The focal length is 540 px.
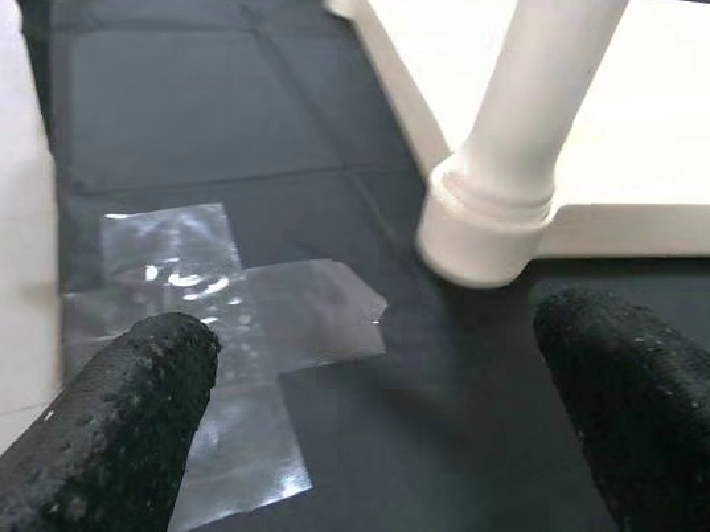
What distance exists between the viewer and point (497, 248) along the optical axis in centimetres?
21.7

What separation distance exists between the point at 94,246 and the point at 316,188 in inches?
4.12

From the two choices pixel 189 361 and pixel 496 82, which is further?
pixel 496 82

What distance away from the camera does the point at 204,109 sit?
30.8 cm

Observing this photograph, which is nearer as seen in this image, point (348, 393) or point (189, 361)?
point (189, 361)

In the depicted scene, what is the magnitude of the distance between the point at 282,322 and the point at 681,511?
0.518ft

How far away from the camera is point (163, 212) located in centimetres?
24.4

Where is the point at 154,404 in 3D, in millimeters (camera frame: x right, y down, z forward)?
(-28, 19, 72)

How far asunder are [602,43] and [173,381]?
156 mm

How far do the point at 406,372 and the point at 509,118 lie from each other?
96 millimetres

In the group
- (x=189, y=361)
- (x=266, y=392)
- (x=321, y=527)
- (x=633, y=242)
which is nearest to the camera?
(x=189, y=361)

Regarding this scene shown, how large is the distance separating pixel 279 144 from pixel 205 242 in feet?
0.273

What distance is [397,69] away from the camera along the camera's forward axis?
1.046ft

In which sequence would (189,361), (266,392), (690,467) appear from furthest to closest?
(266,392) > (189,361) > (690,467)

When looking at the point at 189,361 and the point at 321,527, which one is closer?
the point at 189,361

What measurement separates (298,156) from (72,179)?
11.0 centimetres

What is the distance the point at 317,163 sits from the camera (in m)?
0.282

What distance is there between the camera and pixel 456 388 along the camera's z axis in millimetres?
195

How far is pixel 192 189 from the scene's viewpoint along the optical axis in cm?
25.6

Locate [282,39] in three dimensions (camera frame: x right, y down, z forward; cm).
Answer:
(-5.2, -15.9, 38.1)

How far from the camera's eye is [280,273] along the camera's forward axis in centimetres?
22.5

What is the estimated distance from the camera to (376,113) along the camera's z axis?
32.3 centimetres

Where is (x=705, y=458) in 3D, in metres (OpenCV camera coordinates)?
(0.040, 0.022, 0.062)
